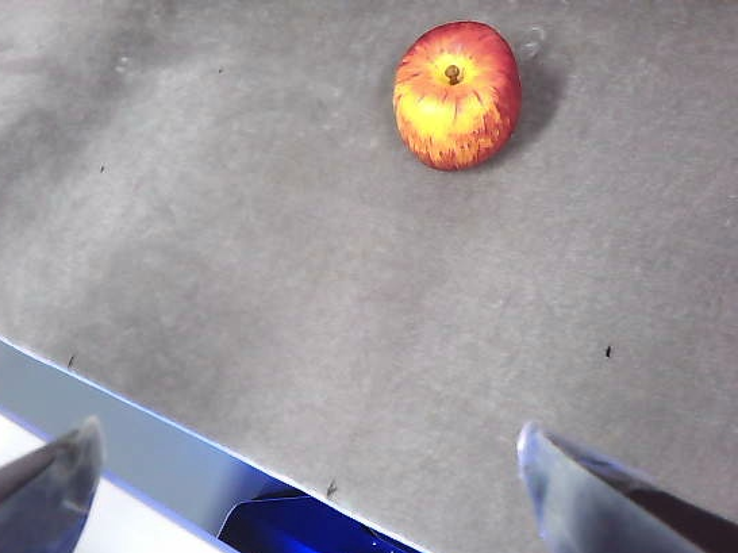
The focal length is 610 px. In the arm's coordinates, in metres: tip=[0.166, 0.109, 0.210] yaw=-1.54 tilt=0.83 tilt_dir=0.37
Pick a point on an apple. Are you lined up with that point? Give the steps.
Apple: pixel (457, 92)
Spot straight below the gripper: (447, 521)
Offset right in the picture ≈ 0.030 m
Offset up in the picture ≈ 0.204 m
Picture right, in the arm's axes = (cos(yaw), sin(yaw)) = (cos(-1.54), sin(-1.54)) = (0.031, -1.000)
Picture up, in the arm's axes = (-sin(yaw), cos(yaw)) = (1.000, 0.031)
Move = offset right * picture right + offset up * picture up = 0.030 * (0.031, -1.000) + 0.204 * (1.000, 0.031) = (0.205, -0.024) m
Goal = tip + move = (0.166, 0.109) + (0.205, -0.024) = (0.371, 0.085) m
Distance to move = sqrt(0.205^2 + (-0.024)^2) = 0.206 m
Lined up (within 0.02 m)? 0.206 >= 0.02, so no
